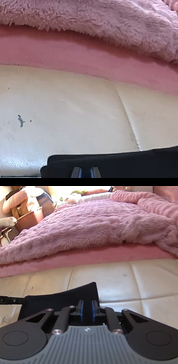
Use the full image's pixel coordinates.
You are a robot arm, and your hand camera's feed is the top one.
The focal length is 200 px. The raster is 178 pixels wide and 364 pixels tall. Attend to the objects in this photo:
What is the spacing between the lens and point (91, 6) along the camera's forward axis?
0.324 meters

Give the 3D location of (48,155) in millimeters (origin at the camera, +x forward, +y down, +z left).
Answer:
(196, 69, 42)

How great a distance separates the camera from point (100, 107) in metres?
0.275

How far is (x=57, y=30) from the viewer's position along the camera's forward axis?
328mm

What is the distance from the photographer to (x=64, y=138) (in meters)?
0.219

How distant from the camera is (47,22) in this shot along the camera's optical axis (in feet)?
0.993

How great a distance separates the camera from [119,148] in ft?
0.779

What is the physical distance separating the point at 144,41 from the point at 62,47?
16.3 cm

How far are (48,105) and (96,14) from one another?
18.3 cm

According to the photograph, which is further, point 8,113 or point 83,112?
point 83,112

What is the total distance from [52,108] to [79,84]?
0.067 meters

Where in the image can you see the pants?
(167,168)

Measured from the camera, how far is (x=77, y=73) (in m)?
0.310

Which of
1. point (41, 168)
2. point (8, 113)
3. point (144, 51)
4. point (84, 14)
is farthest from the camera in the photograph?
point (144, 51)

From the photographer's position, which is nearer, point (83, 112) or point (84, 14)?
point (83, 112)

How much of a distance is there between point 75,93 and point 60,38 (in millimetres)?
111

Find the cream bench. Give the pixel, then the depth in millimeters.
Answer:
[47,112], 235 millimeters

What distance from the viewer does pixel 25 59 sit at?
0.286m

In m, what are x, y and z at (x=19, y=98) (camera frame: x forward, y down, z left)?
(0.233, 0.009, 0.085)
